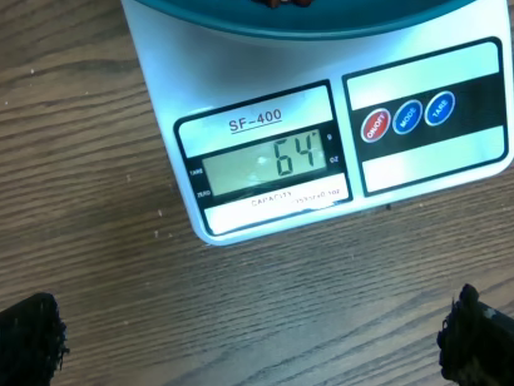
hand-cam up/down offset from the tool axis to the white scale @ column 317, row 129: up by 0.01m
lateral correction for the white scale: right
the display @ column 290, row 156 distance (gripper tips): 0.09m
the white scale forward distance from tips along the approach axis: 0.10m
